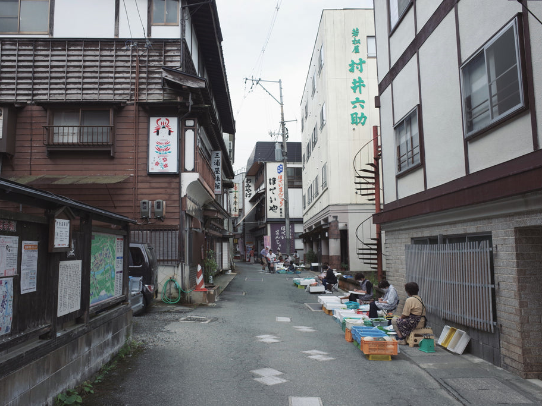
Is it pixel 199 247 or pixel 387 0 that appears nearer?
pixel 387 0

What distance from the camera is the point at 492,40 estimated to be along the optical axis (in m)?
6.81

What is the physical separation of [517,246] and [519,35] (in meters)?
2.98

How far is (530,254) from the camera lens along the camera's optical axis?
20.7ft

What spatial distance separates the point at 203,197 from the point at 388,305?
9831 mm

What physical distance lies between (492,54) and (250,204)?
178 feet

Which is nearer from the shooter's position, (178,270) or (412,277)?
(412,277)

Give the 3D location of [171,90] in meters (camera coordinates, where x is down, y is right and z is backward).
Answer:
(-3.89, -3.42, -15.00)

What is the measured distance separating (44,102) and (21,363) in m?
12.7

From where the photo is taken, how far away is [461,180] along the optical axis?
786cm

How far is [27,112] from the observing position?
14900 mm

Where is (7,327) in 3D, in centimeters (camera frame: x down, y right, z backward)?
(117, -246, -406)

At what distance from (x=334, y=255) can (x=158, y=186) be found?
1328 cm

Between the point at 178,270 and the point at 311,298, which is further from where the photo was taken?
the point at 311,298

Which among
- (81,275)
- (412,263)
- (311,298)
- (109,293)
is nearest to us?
(81,275)

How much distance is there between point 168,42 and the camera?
15.1 meters

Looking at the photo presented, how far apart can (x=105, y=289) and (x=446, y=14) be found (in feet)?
26.1

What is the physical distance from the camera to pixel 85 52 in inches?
587

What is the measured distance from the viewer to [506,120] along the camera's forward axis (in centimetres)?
645

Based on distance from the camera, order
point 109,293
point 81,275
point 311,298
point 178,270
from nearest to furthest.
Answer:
point 81,275 < point 109,293 < point 178,270 < point 311,298

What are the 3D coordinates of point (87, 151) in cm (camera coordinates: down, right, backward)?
(-176, -625, -1480)

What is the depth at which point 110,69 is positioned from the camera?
15.0 m

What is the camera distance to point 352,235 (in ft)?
80.1
